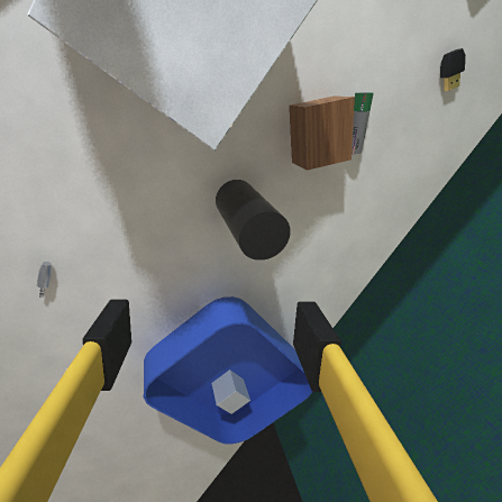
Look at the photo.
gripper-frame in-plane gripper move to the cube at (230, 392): 18 mm right / 203 mm down.
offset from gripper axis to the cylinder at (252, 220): 26 mm right / 28 mm up.
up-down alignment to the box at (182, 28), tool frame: 128 mm up.
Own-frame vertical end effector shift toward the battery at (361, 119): Up.
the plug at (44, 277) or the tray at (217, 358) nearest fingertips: The plug.
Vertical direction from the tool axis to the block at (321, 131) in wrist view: Up.
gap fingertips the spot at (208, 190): 155 mm.
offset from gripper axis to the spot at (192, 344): 22 mm left / 113 mm down.
